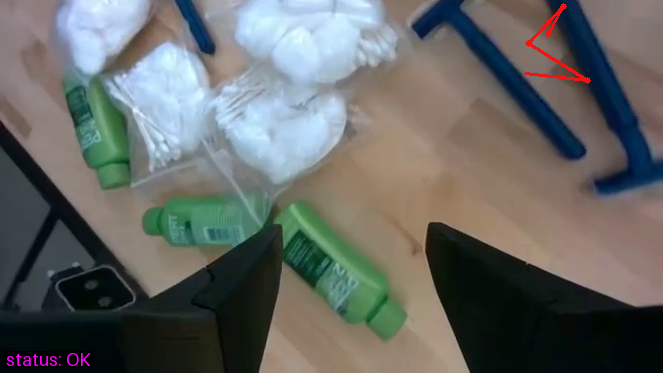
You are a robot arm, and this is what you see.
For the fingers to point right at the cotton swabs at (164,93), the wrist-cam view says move up.
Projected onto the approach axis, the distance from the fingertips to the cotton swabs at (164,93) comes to 15 centimetres.
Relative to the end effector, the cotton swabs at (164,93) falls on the left.
